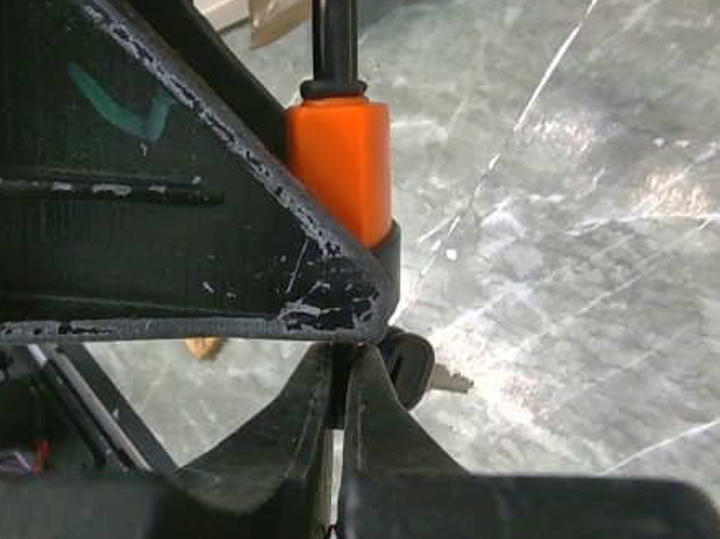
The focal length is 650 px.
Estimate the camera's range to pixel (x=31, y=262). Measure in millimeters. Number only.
106
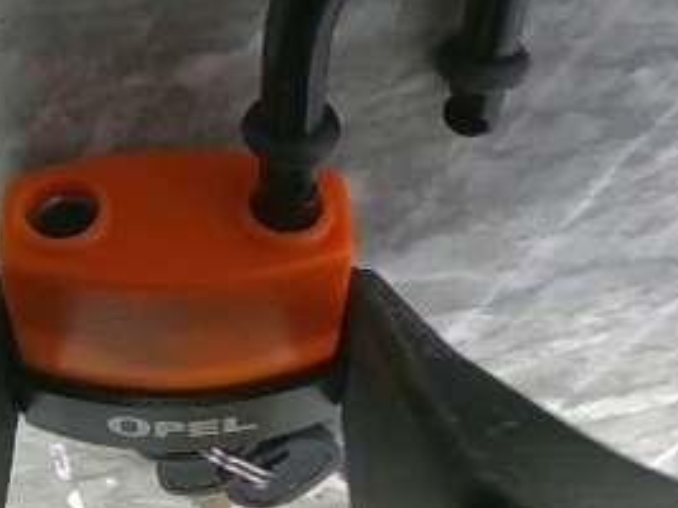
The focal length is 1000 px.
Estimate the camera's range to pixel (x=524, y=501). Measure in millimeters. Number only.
67
